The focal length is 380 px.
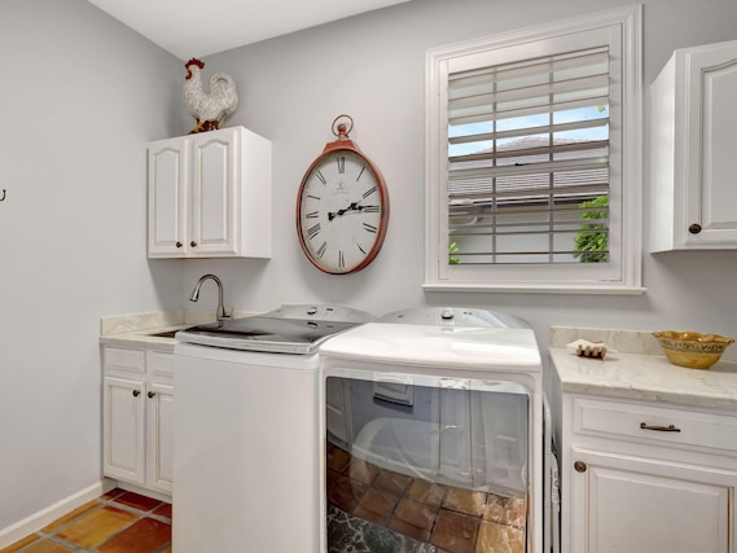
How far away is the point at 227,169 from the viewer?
7.09 feet

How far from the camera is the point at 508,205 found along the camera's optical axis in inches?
72.6

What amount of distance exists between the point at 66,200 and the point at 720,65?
9.54ft

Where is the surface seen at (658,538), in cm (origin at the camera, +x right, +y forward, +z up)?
(88, 117, -79)

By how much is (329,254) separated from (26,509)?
1.91 metres

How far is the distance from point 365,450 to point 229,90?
2228mm

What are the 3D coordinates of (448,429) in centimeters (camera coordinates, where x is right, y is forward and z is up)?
(24, 116, -46)

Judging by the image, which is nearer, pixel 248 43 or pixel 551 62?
pixel 551 62

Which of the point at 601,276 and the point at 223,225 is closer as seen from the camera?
the point at 601,276

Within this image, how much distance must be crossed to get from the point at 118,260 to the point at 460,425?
7.01 ft

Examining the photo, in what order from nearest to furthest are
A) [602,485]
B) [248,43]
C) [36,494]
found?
[602,485] → [36,494] → [248,43]

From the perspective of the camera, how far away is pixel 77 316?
2.01 meters

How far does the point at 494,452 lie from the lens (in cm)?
112

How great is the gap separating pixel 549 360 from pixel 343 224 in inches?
49.4

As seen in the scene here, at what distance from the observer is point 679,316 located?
5.33 ft

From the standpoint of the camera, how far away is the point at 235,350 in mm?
1409

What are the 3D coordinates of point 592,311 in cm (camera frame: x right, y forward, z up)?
(101, 174, -16)

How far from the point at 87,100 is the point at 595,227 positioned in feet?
8.82

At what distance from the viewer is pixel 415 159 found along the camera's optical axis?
2.03 m

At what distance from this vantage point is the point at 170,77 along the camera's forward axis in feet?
8.34

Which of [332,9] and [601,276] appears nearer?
[601,276]

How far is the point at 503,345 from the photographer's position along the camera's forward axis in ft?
4.17

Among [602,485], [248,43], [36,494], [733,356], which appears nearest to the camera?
[602,485]
